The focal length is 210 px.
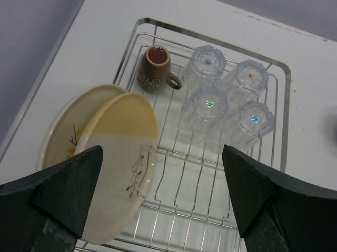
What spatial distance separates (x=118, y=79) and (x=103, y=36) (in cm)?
12.1

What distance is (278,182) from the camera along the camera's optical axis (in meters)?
0.082

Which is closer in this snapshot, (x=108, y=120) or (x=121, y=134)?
(x=108, y=120)

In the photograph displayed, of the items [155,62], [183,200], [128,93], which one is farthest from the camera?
[183,200]

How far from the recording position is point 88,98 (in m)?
0.242

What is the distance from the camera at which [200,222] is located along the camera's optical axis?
0.389 meters

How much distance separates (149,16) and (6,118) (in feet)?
1.279

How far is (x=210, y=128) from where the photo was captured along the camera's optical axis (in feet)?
1.189

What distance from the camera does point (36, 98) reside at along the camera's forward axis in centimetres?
40.8

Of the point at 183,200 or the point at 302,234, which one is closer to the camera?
the point at 302,234

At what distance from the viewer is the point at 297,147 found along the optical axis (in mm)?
472

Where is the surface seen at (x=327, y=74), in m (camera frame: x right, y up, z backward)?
(0.422, 0.145, -0.551)

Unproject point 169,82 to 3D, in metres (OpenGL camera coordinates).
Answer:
(-0.005, 0.091, -0.412)

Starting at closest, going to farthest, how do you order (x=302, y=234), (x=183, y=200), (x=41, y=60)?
1. (x=302, y=234)
2. (x=183, y=200)
3. (x=41, y=60)

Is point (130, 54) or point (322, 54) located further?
point (322, 54)

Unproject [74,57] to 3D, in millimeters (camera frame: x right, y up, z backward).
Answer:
(-213, 155, -448)

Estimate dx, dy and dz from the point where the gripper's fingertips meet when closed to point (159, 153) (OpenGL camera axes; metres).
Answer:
(-0.016, -0.029, -0.266)

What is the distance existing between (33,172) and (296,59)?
0.668 meters

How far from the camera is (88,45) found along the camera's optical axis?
0.461 metres

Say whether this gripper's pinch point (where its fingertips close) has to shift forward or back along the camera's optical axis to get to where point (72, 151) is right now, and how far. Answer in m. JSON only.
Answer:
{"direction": "forward", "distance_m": 0.076}

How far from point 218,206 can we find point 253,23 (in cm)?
49.3

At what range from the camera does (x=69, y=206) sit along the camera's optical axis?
10.2 centimetres

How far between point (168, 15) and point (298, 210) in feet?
1.836

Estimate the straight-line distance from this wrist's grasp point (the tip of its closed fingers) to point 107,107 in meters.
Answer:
0.114

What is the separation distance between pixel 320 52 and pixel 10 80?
0.760m

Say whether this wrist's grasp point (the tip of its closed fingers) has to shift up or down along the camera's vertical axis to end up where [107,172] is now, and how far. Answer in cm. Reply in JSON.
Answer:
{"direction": "down", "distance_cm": 3.5}

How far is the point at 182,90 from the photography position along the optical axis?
1.521 feet
